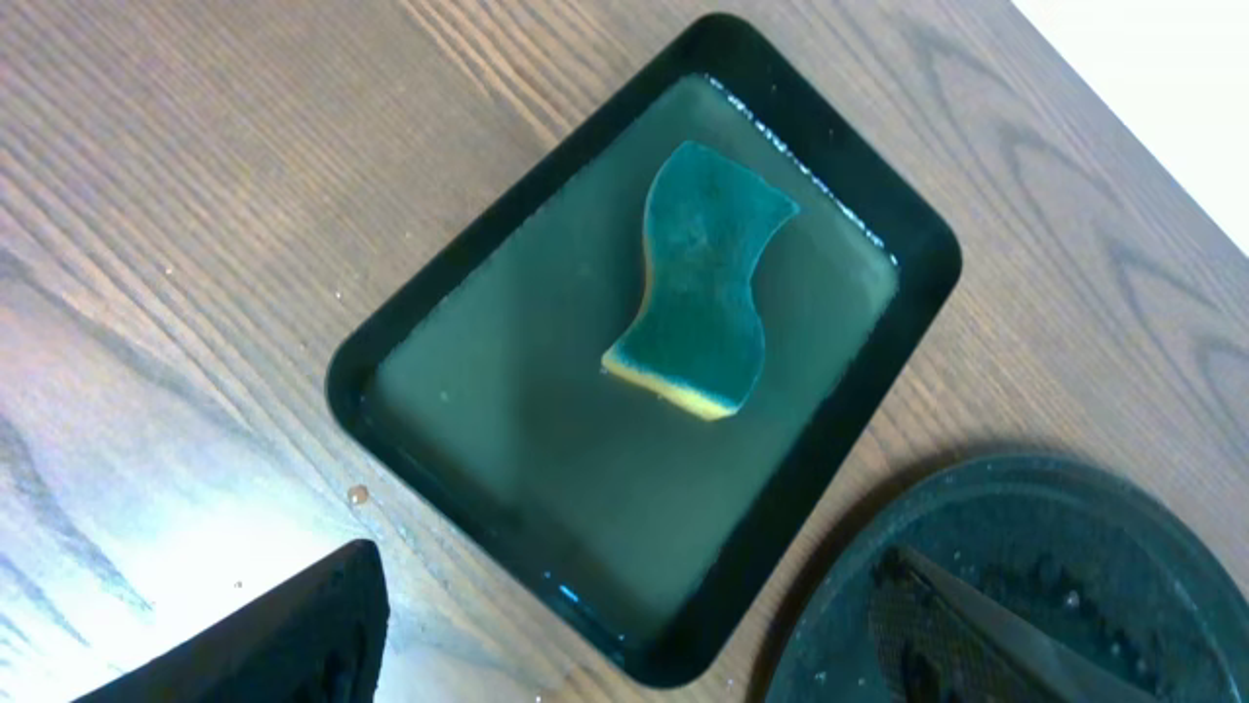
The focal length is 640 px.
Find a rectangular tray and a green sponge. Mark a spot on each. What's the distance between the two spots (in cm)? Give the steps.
Rectangular tray: pixel (723, 51), depth ≈ 32.6 cm
Green sponge: pixel (687, 352), depth ≈ 27.9 cm
Offset across the image ≈ 15.7 cm
Depth offset = 32.6 - 27.9 = 4.7 cm
Distance = √(offset across the image² + depth offset²) = √(15.7² + 4.7²) = 16.4 cm
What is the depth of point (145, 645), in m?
0.226
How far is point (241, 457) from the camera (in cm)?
24.6
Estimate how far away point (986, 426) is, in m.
0.362
